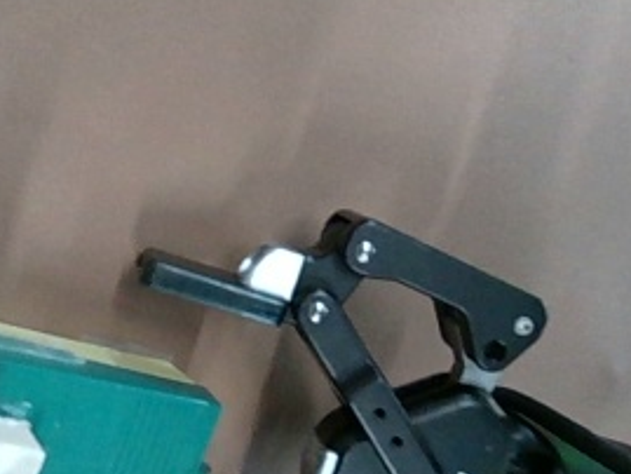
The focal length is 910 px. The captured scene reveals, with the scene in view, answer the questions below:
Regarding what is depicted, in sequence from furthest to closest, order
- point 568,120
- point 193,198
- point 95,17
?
point 568,120, point 193,198, point 95,17

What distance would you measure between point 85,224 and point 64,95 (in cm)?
3.3

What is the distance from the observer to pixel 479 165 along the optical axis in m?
0.314

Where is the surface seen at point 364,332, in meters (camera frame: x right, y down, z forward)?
(0.016, 0.031, 0.299)

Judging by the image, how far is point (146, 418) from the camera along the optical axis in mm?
218

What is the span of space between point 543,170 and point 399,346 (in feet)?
0.277

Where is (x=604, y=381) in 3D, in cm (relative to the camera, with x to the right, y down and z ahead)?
(12.1, 6.1, 39.2)

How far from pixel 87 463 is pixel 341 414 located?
0.065m

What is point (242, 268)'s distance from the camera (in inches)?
8.82

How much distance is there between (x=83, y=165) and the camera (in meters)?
0.225

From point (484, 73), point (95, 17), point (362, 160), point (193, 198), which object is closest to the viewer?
point (95, 17)

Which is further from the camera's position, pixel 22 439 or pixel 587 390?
pixel 587 390

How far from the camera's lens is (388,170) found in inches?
11.36

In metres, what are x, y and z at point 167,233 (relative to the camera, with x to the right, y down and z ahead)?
(-0.040, -0.001, 0.245)

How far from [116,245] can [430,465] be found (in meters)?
0.098

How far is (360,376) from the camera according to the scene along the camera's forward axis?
0.736 ft

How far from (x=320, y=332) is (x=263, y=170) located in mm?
58

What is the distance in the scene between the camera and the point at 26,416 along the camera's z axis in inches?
7.73

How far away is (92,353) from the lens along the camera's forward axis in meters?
0.227

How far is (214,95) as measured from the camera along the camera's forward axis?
24.4 cm

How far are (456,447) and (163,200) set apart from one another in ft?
0.324

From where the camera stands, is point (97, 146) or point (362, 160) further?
point (362, 160)

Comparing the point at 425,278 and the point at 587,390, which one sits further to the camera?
the point at 587,390
